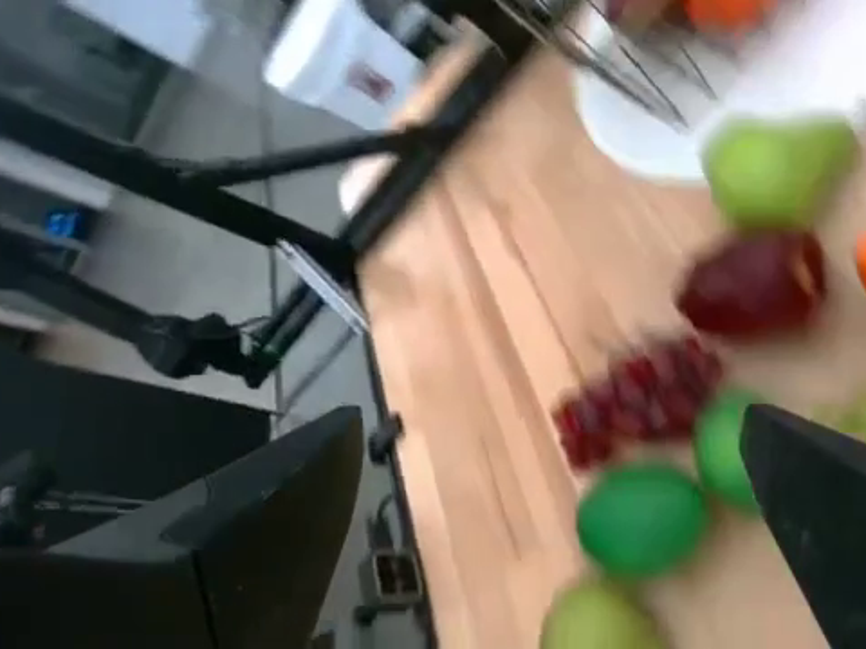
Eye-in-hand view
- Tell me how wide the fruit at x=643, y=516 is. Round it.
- The estimated width of the fruit at x=643, y=516 is 8 centimeters.
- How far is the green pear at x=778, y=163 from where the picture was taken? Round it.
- The green pear at x=778, y=163 is at a depth of 33 centimeters.
